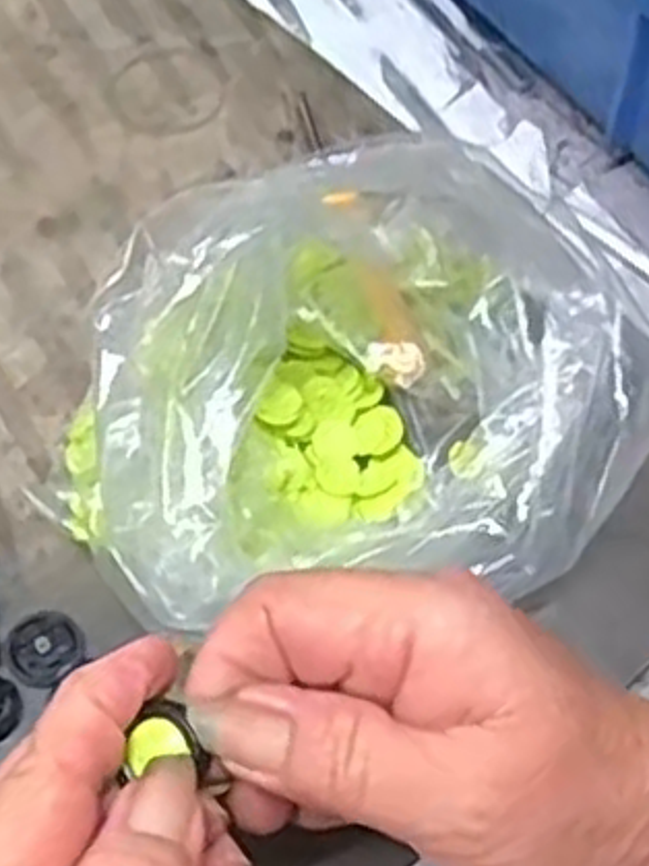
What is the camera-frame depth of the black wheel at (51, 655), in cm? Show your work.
Edge pixels: (5, 649), (87, 649)
Real span parallel to the image plane ≈ 2.2 cm
Span in the image = 87 − 5 = 82 px
Focal length ≈ 1260 px
Depth = focal length × real span ÷ span in the image = 1260 × 2.2 ÷ 82 = 33.8 cm
